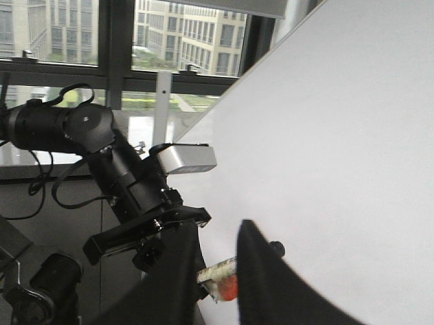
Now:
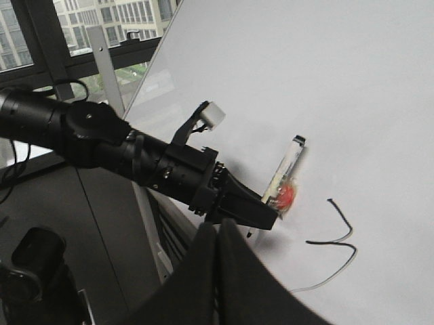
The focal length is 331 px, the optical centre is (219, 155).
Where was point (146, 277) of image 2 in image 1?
hidden
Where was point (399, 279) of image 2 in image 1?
out of view
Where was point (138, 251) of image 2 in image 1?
[127, 274]
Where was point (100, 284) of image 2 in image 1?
[80, 293]
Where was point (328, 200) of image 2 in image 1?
out of view
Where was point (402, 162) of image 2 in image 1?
out of view
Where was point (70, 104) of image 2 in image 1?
moved
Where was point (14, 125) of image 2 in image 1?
moved
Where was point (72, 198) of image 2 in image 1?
[88, 206]
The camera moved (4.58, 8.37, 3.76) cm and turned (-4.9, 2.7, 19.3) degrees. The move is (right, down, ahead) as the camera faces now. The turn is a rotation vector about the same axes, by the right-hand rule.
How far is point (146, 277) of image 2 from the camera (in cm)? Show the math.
In image 1: hidden, so can't triangulate
Estimated depth ~ 131.5 cm
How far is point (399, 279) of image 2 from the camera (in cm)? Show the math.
In image 1: out of view, so can't triangulate
Estimated depth ~ 28.9 cm
